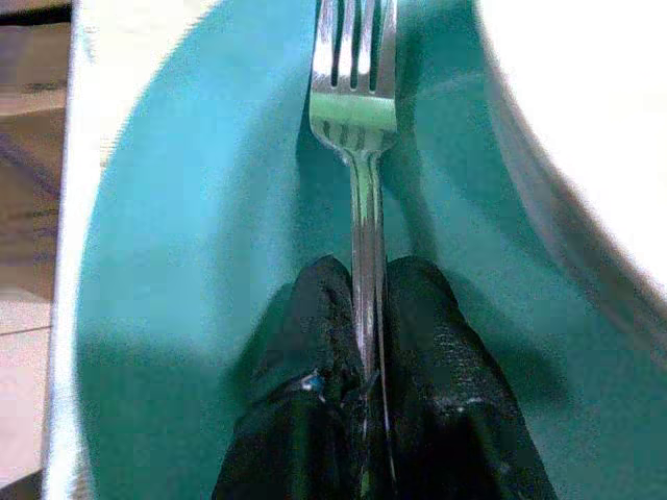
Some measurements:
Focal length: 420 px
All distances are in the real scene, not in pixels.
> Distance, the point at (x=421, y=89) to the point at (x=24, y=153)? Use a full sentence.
Going straight from the point at (x=421, y=89) to the point at (x=24, y=153) covers 46.7 cm.
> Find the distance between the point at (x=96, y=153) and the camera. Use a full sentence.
The z-distance from the camera to the point at (x=96, y=153) is 13.1 cm.
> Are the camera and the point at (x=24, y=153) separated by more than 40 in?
no
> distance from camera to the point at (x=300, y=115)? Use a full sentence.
Relative to the camera, the point at (x=300, y=115) sits at a depth of 11.4 cm.
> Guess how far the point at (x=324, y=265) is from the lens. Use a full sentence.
The point at (x=324, y=265) has a depth from the camera of 9.3 cm.
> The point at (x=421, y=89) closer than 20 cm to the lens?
yes
